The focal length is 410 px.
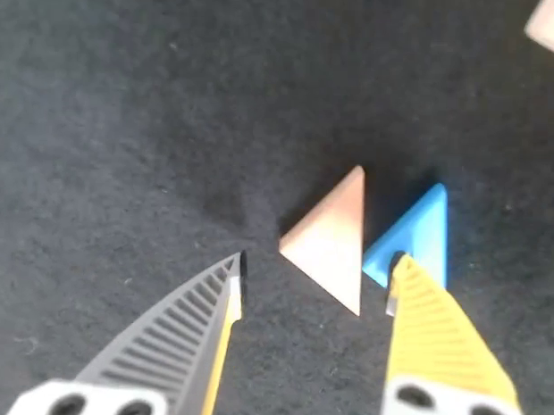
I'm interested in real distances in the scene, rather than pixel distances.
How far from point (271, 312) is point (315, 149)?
0.059 m

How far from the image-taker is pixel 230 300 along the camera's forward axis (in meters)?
0.108

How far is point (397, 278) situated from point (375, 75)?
53 millimetres

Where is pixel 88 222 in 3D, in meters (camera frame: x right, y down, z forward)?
(-0.063, 0.005, 0.134)

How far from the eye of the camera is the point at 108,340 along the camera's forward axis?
153 millimetres

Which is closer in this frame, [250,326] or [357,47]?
[357,47]

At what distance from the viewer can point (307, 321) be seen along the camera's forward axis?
5.45 inches

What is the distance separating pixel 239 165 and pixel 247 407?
96mm

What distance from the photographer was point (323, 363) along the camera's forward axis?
0.145 metres

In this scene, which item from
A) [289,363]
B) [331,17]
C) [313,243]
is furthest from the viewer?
[289,363]

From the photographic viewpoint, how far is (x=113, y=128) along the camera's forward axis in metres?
0.120

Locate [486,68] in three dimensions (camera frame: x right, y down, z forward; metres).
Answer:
(0.052, -0.035, 0.103)

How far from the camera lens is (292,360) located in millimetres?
146

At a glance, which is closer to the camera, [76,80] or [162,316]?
[162,316]

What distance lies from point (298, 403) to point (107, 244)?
91 millimetres

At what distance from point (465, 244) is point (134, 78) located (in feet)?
0.350

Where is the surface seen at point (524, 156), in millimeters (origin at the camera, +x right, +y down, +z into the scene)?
(66, -14, 110)

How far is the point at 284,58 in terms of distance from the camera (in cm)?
10.6

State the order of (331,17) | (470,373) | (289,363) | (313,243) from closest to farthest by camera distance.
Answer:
1. (470,373)
2. (331,17)
3. (313,243)
4. (289,363)

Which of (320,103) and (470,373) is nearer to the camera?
(470,373)

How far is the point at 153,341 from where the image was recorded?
0.086 m

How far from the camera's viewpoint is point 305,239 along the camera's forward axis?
122mm

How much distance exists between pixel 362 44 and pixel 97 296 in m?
0.120
